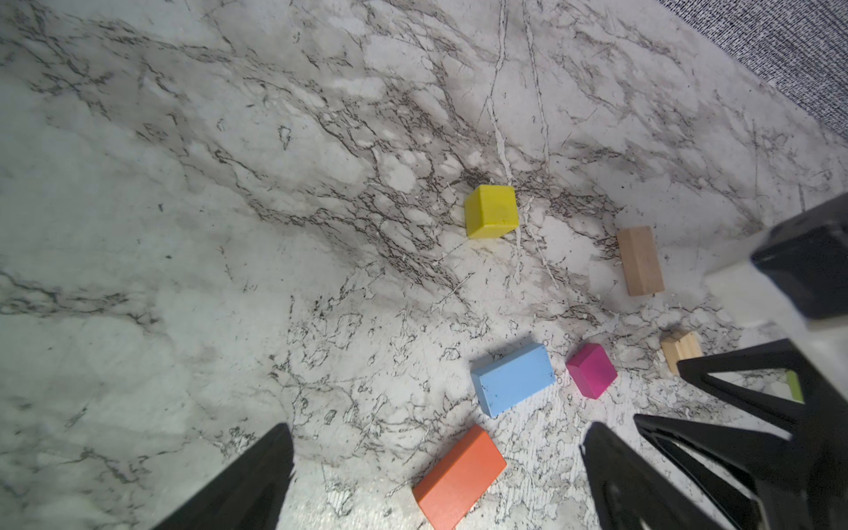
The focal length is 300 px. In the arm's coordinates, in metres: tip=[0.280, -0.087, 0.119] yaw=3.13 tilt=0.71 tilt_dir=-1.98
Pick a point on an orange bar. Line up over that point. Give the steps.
Orange bar: pixel (466, 471)
Going straight down, the gripper lands at: (380, 382)
Offset right in the picture: about 0.056 m
Offset up in the picture: about -0.053 m
Picture right, in the arm's axes = (cos(yaw), sin(yaw)) = (cos(3.13), sin(3.13)) = (-1.000, 0.012)
Picture up, in the arm's axes = (-sin(yaw), cos(yaw)) = (-0.012, -1.000)
Move = offset right * picture right + offset up * picture up = 0.056 * (-1.000, 0.012) + (-0.053) * (-0.012, -1.000) = (-0.055, 0.054) m
Target = tip + move = (0.280, -0.087) + (-0.055, 0.054) = (0.225, -0.033) m
Length of the move = sqrt((-0.055)^2 + 0.054^2) = 0.077 m
Lined up before the move (within 0.02 m)? 0.077 >= 0.02, so no
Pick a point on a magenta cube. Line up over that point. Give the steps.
Magenta cube: pixel (593, 372)
Going straight down, the gripper lands at: (380, 382)
Offset right in the picture: about 0.168 m
Offset up in the picture: about 0.001 m
Picture right, in the arm's axes = (cos(yaw), sin(yaw)) = (cos(3.13), sin(3.13)) = (-1.000, 0.012)
Picture up, in the arm's axes = (-sin(yaw), cos(yaw)) = (-0.012, -1.000)
Move = offset right * picture right + offset up * picture up = 0.168 * (-1.000, 0.012) + 0.001 * (-0.012, -1.000) = (-0.168, 0.001) m
Target = tip + move = (0.280, -0.087) + (-0.168, 0.001) = (0.112, -0.086) m
Length of the move = sqrt((-0.168)^2 + 0.001^2) = 0.168 m
Lined up before the move (within 0.02 m)? 0.168 >= 0.02, so no
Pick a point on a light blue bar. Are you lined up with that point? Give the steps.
Light blue bar: pixel (519, 374)
Going straight down, the gripper lands at: (380, 382)
Offset right in the picture: about 0.100 m
Offset up in the picture: about 0.003 m
Picture right, in the arm's axes = (cos(yaw), sin(yaw)) = (cos(3.13), sin(3.13)) = (-1.000, 0.012)
Picture up, in the arm's axes = (-sin(yaw), cos(yaw)) = (-0.012, -1.000)
Move = offset right * picture right + offset up * picture up = 0.100 * (-1.000, 0.012) + 0.003 * (-0.012, -1.000) = (-0.100, -0.002) m
Target = tip + move = (0.280, -0.087) + (-0.100, -0.002) = (0.180, -0.089) m
Length of the move = sqrt((-0.100)^2 + (-0.002)^2) = 0.100 m
Lined up (within 0.02 m)? 0.100 >= 0.02, so no
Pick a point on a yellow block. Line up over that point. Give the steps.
Yellow block: pixel (490, 203)
Going straight down, the gripper lands at: (380, 382)
Offset right in the picture: about 0.073 m
Offset up in the picture: about 0.118 m
Picture right, in the arm's axes = (cos(yaw), sin(yaw)) = (cos(3.13), sin(3.13)) = (-1.000, 0.012)
Picture up, in the arm's axes = (-sin(yaw), cos(yaw)) = (-0.012, -1.000)
Move = offset right * picture right + offset up * picture up = 0.073 * (-1.000, 0.012) + 0.118 * (-0.012, -1.000) = (-0.074, -0.117) m
Target = tip + move = (0.280, -0.087) + (-0.074, -0.117) = (0.206, -0.204) m
Length of the move = sqrt((-0.074)^2 + (-0.117)^2) = 0.138 m
Lined up before the move (within 0.02 m)? 0.138 >= 0.02, so no
